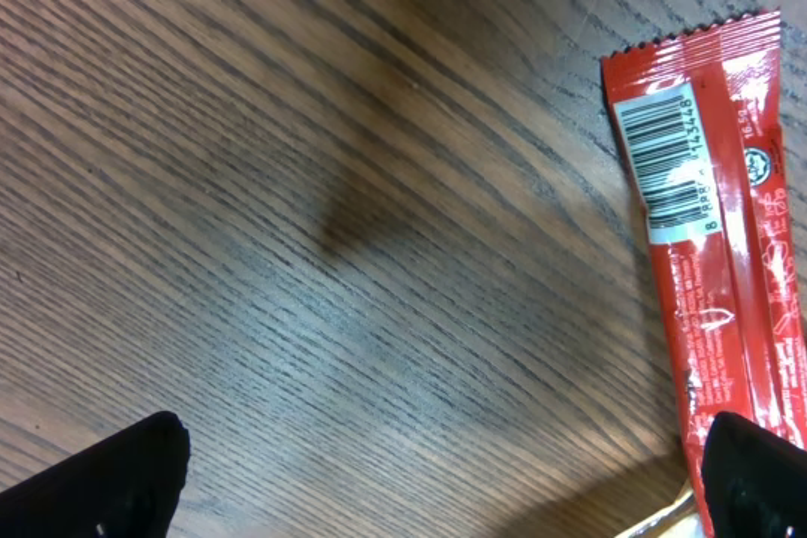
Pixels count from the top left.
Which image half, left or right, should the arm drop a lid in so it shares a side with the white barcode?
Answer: right
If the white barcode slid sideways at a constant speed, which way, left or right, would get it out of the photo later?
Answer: left
